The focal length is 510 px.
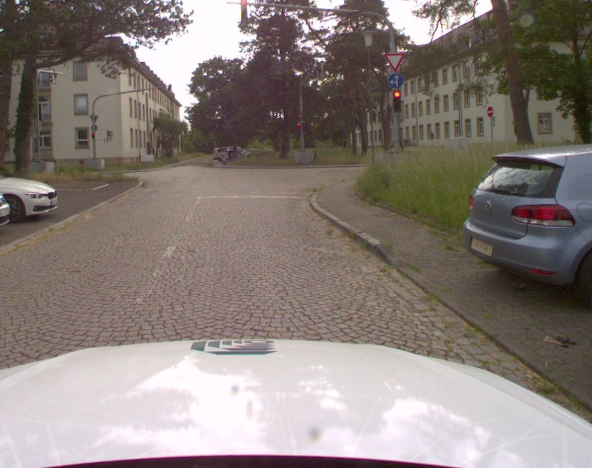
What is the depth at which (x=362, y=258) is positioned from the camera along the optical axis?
7.54 metres

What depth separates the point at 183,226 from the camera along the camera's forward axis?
10142mm

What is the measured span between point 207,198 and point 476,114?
52.9m

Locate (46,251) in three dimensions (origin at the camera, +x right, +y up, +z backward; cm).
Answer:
(-402, -30, -784)

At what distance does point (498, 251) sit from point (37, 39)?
19.2 meters

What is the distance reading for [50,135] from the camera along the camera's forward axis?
48.9 m

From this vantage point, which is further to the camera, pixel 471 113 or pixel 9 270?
pixel 471 113

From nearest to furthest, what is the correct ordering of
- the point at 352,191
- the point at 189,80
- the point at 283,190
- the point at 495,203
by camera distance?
the point at 495,203
the point at 352,191
the point at 283,190
the point at 189,80

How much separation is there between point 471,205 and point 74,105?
50.9 meters

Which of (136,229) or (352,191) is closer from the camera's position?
(136,229)

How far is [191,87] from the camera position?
58893mm

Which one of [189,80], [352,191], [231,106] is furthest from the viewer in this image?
[189,80]

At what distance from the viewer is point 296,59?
4371 cm

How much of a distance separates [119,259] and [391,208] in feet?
20.2

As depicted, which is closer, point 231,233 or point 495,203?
point 495,203

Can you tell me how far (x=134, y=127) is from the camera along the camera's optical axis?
56796mm

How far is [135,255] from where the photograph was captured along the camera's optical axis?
7.41 m

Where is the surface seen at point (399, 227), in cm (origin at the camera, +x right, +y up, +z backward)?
(172, 14, -916)

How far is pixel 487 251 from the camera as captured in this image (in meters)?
5.66

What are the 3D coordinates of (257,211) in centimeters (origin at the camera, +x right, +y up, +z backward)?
(-100, 56, -1264)

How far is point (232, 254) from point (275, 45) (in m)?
39.1

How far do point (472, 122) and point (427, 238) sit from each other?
193ft

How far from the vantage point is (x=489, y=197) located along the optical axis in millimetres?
5639
